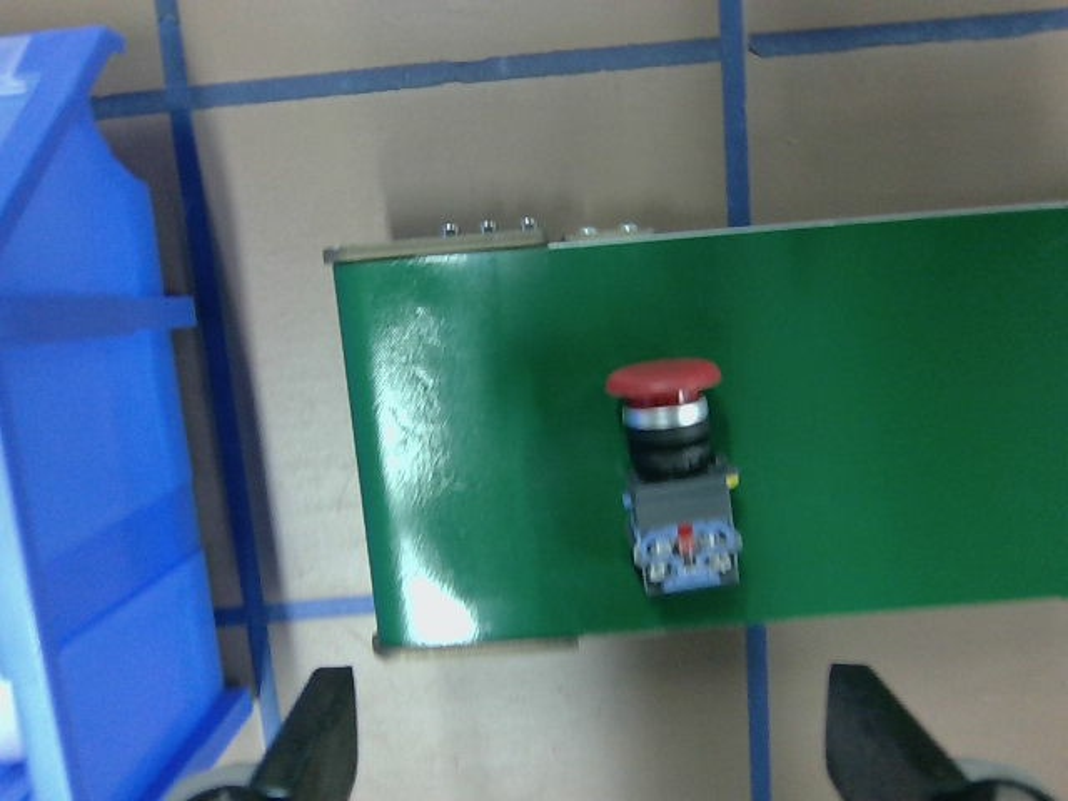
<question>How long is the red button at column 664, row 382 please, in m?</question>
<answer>0.040 metres.</answer>
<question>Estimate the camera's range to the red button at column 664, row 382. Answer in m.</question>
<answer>0.270 metres.</answer>
